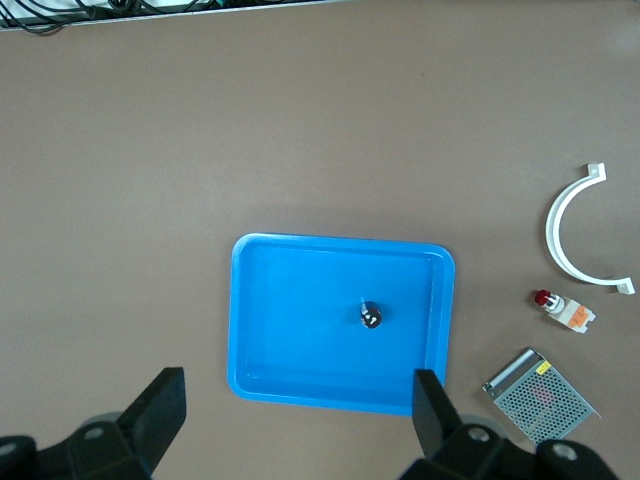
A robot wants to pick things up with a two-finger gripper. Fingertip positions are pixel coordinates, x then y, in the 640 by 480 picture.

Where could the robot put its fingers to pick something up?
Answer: [[548, 323], [570, 291]]

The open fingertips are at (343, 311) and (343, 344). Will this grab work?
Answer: No

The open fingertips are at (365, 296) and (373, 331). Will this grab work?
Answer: Yes

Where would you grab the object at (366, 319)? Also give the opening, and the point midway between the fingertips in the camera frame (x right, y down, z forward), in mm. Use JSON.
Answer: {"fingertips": [[354, 316], [386, 310]], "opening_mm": 49, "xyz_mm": [72, 105, 591]}

